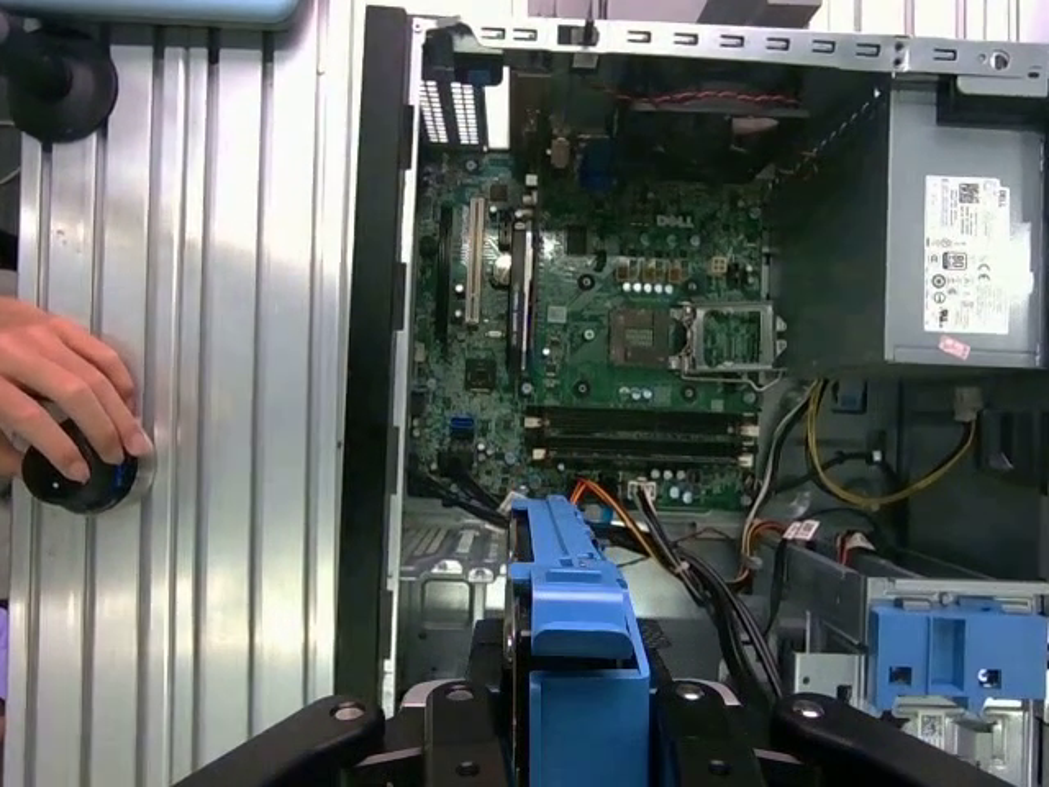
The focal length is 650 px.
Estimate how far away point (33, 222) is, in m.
0.469
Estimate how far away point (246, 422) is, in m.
0.469
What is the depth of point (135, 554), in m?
0.464
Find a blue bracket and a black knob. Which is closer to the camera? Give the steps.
Blue bracket: at (971, 651), depth ≈ 30.0 cm
Black knob: at (110, 482), depth ≈ 43.0 cm
Comparison: 30.0 < 43.0
Closer to the camera: blue bracket
